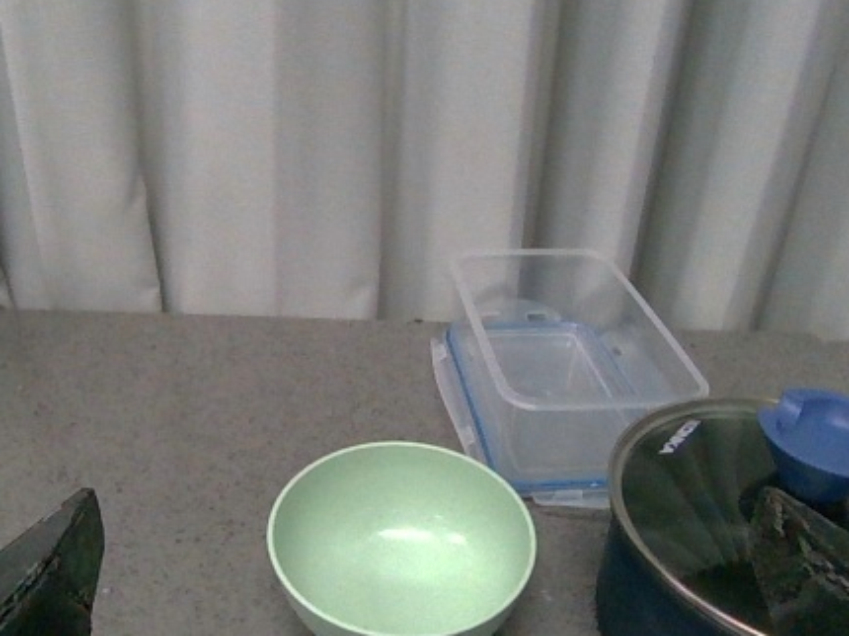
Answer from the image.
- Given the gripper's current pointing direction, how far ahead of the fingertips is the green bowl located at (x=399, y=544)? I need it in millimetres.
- It's 255 millimetres.
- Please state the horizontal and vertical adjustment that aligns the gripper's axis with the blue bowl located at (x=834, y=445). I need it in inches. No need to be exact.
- Shift 8 inches to the right and 6 inches down.
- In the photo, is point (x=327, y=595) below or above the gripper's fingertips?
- In the photo, point (x=327, y=595) is below the gripper's fingertips.
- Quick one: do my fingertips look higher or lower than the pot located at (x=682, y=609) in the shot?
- The fingertips are higher in the shot.
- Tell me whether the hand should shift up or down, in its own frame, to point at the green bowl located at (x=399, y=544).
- Move the gripper down.
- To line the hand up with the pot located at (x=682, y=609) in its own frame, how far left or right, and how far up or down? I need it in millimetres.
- To center the pot located at (x=682, y=609) on the tool axis, the gripper moves 134 millimetres to the right and 198 millimetres down.
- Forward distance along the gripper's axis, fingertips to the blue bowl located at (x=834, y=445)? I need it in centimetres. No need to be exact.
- 20 centimetres more.
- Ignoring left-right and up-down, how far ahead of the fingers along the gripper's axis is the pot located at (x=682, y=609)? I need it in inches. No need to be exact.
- 6 inches in the pointing direction.
